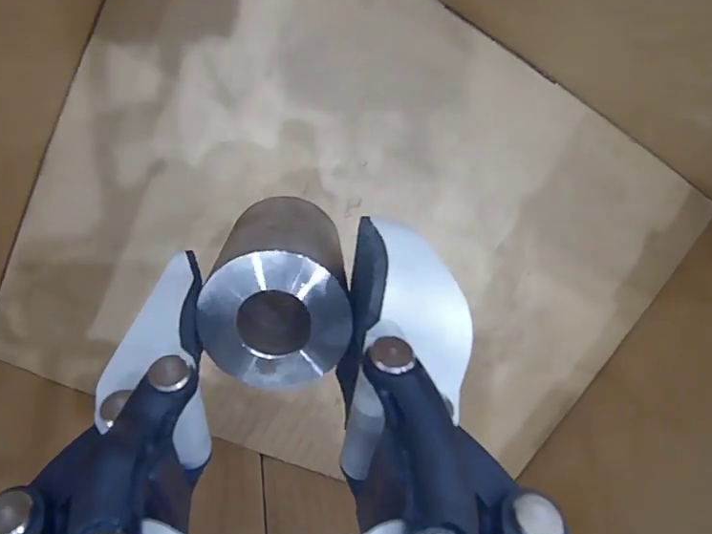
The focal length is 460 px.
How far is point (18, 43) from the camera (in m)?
0.13
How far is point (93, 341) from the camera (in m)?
0.21
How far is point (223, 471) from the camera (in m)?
0.22
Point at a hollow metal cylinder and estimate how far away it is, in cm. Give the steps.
Pixel: (275, 320)
Opposite edges: (198, 305), (345, 283)
Size in pixels = sqrt((345 - 198)**2 + (305 - 283)**2) = 149 px
Physical size ~ 3.2 cm
Depth = focal length * physical size / size in pixels = 460 * 3.2 / 149 = 9.9 cm
